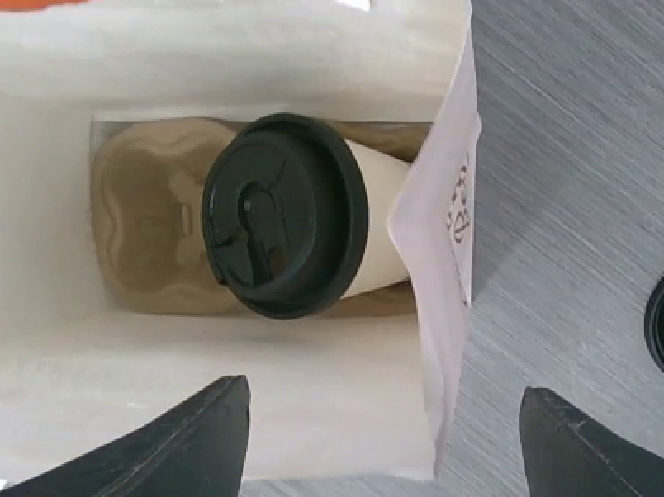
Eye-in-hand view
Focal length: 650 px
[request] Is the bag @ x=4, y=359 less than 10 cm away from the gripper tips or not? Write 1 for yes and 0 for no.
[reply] 0
